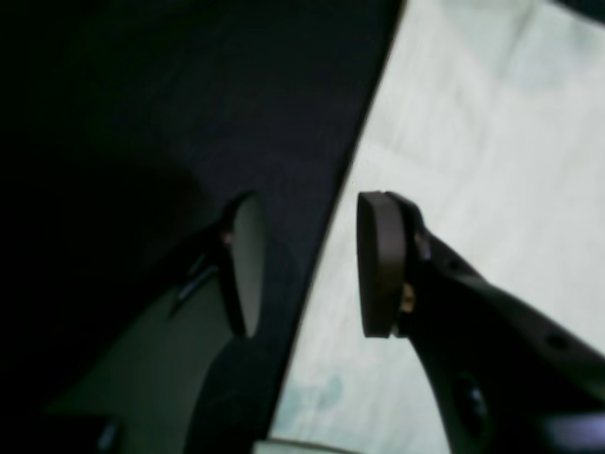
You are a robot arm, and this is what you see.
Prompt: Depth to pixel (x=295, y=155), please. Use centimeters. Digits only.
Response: 18.9

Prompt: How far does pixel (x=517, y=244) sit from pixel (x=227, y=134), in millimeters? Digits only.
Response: 171

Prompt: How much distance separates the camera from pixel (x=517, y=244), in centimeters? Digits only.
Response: 18.3

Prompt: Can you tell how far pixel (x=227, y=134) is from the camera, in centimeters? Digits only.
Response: 19.1

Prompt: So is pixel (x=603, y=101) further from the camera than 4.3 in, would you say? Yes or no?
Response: Yes.

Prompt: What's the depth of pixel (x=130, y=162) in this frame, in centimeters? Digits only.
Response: 19.0

